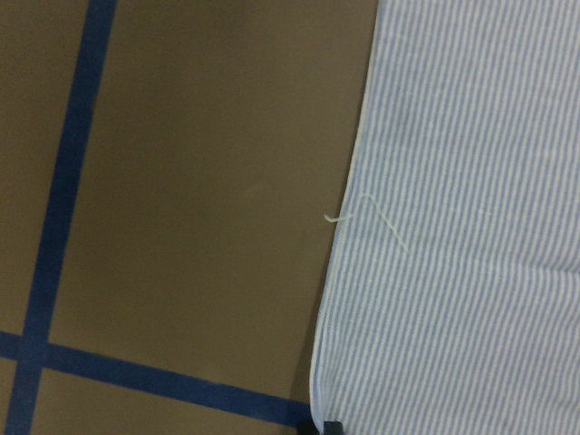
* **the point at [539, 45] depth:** 15 centimetres
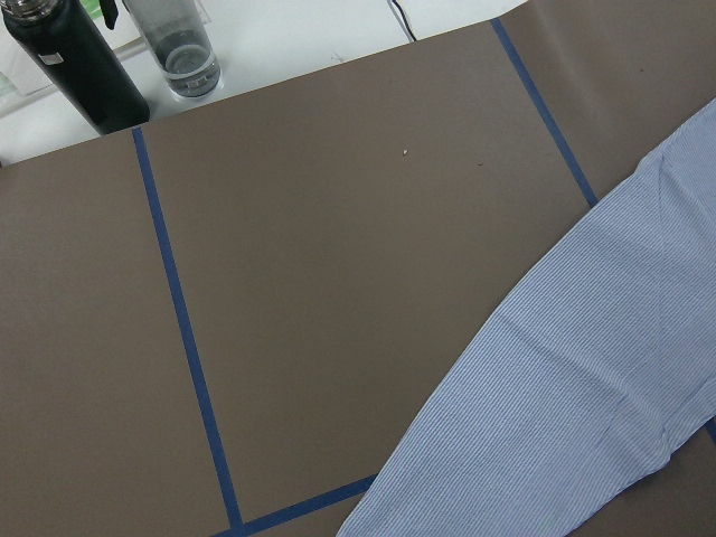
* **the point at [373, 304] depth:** 48 centimetres
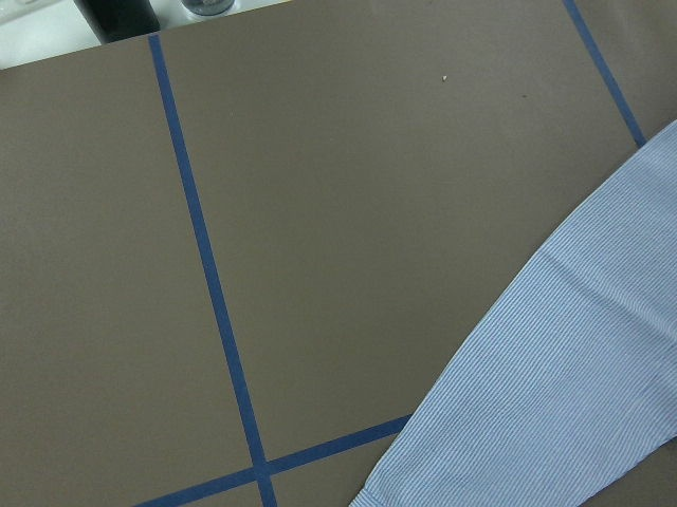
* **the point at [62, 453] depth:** 37 centimetres
